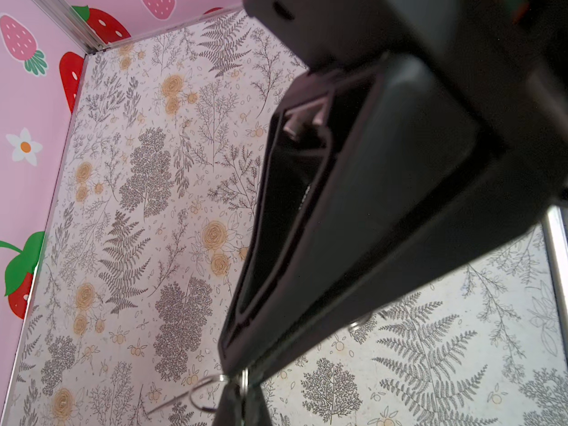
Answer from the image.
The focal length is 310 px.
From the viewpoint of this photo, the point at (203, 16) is 59.5 centimetres away.
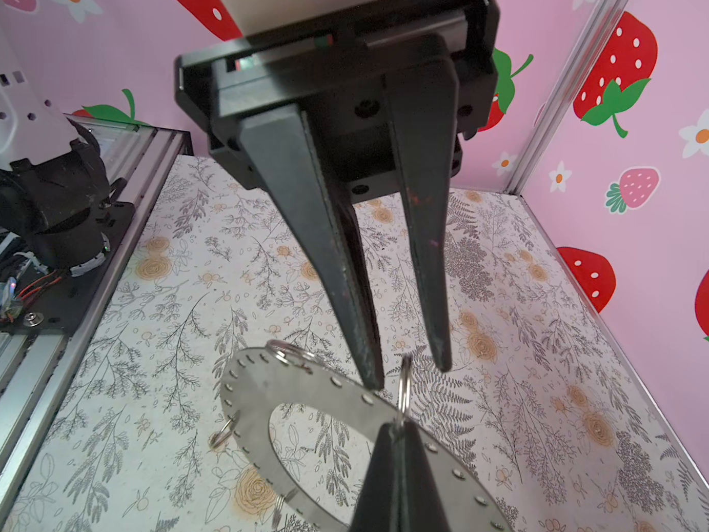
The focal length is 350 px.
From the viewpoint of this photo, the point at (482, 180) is 80.6 centimetres away.
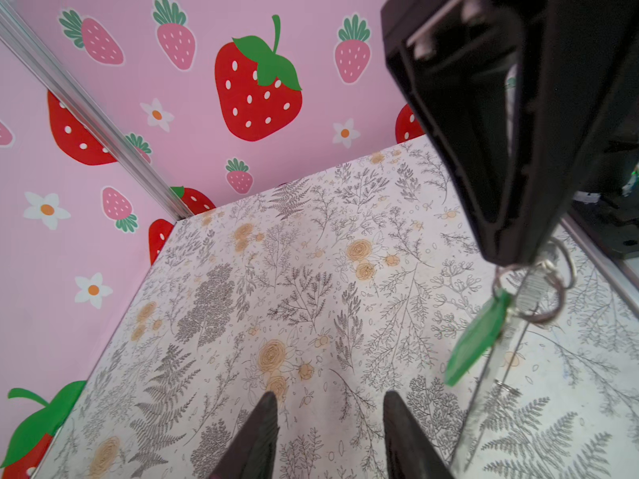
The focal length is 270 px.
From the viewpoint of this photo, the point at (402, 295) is 32.0 centimetres away.
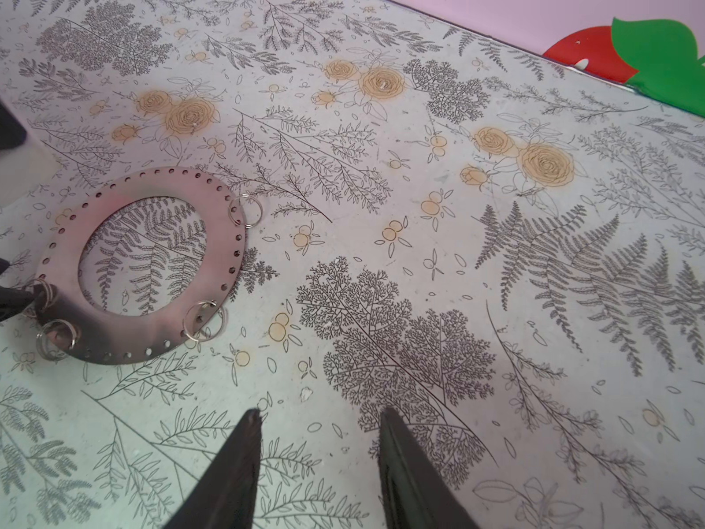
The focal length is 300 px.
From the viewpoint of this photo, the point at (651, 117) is 26.8 centimetres away.
